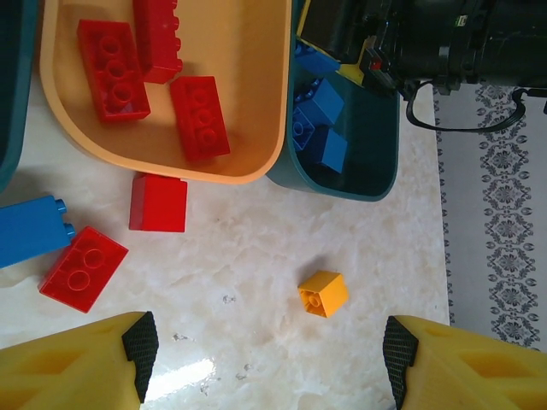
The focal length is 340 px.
### how far up or down should you move the gripper, in its own frame, to line up on the orange tray at (236,40)?
Up: 0.075 m.

### Tell me whether the orange tray at (236,40) is left or right of the end effector.
Left.

### Does the end effector need a leftward or rightward shift to align with the dark teal tray at (367,123)?
Right.

### fingertips—the orange-yellow studded plastic brick at (323,292) distance?
About 0.259 m.

### How far is the fingertip position from the blue brick at (32,228)?
About 0.169 m.

### From the fingertips, how far forward (along the gripper axis) is the orange tray at (236,40)?
About 0.277 m.

### Tell me how much farther the gripper must advance to line up with the dark teal tray at (367,123).
About 0.329 m.

